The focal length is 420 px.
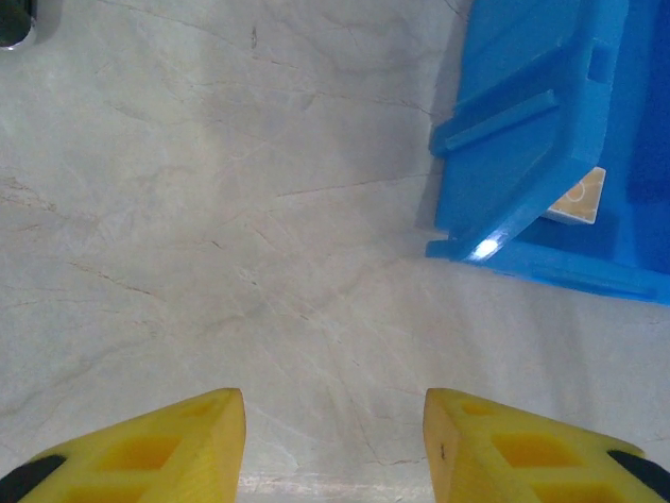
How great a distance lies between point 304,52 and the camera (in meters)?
0.219

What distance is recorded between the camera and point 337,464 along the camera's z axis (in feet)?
0.749

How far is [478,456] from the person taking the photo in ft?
0.204

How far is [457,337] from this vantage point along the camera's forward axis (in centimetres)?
24.4

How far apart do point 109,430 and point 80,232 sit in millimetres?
155

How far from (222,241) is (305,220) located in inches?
1.74

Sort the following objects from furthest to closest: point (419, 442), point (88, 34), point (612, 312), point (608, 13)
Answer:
1. point (612, 312)
2. point (419, 442)
3. point (88, 34)
4. point (608, 13)

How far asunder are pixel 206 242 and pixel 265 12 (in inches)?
4.84

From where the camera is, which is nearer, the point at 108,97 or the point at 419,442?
the point at 108,97

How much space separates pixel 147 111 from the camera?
20.2cm

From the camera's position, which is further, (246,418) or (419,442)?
(419,442)

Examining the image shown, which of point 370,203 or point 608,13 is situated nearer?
point 608,13

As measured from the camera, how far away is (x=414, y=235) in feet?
0.776

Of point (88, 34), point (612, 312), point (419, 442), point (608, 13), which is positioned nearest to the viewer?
point (608, 13)

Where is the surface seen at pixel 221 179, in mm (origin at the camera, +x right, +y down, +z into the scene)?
(-58, -37, 211)

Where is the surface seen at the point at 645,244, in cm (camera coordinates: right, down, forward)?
(18.4, -0.4, 24.7)

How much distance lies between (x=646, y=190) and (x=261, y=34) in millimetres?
242

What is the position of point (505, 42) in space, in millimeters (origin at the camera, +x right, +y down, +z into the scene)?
(78, -95, 190)

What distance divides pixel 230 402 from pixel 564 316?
24.4 centimetres

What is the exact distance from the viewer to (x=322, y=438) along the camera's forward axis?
0.742 feet

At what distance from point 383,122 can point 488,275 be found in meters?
0.109

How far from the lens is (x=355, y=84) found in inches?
8.91

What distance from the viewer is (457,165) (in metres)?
0.218
